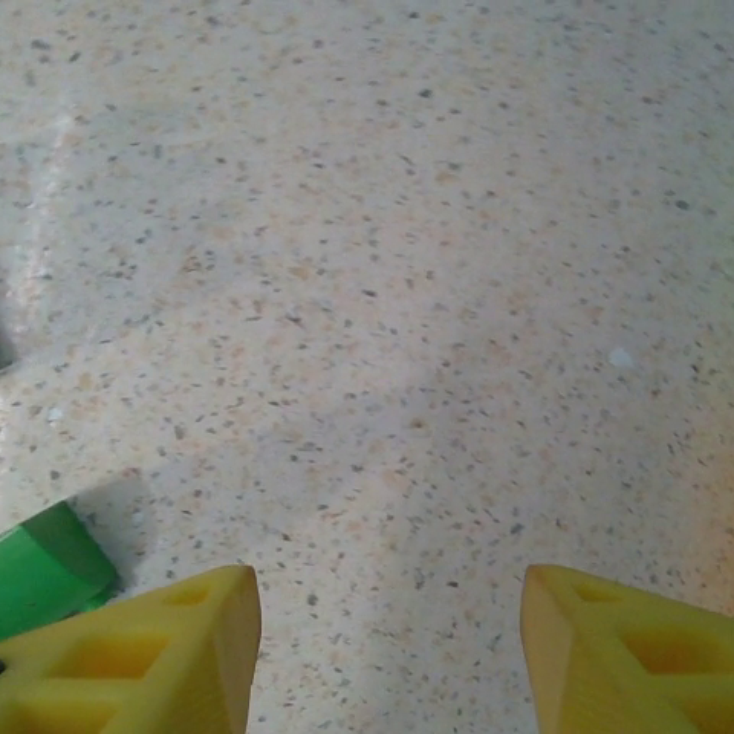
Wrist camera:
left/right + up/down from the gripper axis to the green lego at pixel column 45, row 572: left: 9.2 cm, then down: 4.7 cm
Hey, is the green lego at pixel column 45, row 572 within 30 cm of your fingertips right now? yes
